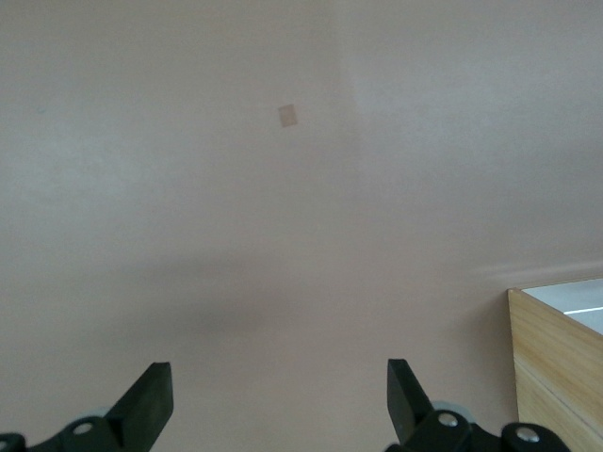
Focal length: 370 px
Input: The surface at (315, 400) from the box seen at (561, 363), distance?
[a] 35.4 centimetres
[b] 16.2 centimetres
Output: [a] 35.4 centimetres
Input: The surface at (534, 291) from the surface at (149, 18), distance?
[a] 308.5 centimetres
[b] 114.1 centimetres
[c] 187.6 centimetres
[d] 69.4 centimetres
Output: [d] 69.4 centimetres
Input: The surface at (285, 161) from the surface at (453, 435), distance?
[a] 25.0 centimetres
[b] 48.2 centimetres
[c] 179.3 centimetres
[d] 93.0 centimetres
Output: [b] 48.2 centimetres
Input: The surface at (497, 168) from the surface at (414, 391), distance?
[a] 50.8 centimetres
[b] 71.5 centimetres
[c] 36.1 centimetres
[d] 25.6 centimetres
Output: [a] 50.8 centimetres
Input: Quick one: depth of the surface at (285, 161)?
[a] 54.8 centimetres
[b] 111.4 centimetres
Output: [a] 54.8 centimetres
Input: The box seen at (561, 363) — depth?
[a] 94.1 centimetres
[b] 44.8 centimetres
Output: [b] 44.8 centimetres
